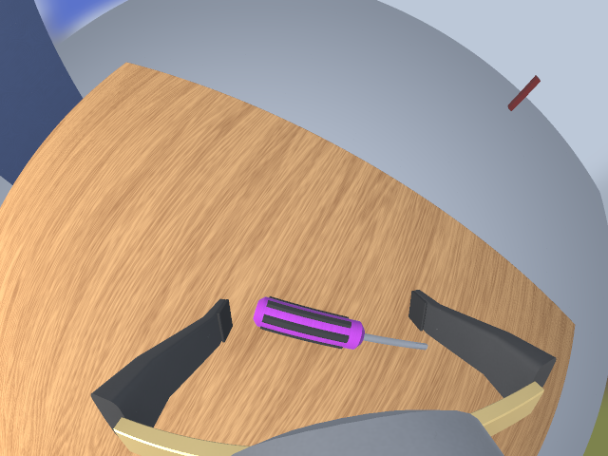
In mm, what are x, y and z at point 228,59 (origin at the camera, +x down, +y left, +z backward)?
(-1191, 533, -1396)

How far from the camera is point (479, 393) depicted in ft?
0.434

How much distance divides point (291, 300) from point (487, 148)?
6.957 ft

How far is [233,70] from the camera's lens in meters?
1.352

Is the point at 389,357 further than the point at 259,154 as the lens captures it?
No

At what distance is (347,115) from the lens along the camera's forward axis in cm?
132.7

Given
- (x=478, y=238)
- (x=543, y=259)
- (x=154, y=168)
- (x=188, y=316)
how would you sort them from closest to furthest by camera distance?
(x=188, y=316)
(x=154, y=168)
(x=478, y=238)
(x=543, y=259)

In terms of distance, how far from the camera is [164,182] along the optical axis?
15.5cm

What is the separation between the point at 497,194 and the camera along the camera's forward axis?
1.346 meters

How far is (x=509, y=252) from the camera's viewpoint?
47.14 inches

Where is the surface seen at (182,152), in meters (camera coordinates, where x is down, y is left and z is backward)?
(-0.058, 0.092, -0.166)

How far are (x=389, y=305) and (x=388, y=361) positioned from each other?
38 millimetres

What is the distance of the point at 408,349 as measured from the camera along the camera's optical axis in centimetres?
14.1

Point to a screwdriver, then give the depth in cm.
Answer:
(317, 326), 12.2 cm

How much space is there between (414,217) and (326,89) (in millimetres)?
1493

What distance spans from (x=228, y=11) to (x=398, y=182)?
2778mm

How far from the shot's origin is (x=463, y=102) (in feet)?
5.529

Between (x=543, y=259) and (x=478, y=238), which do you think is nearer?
(x=478, y=238)
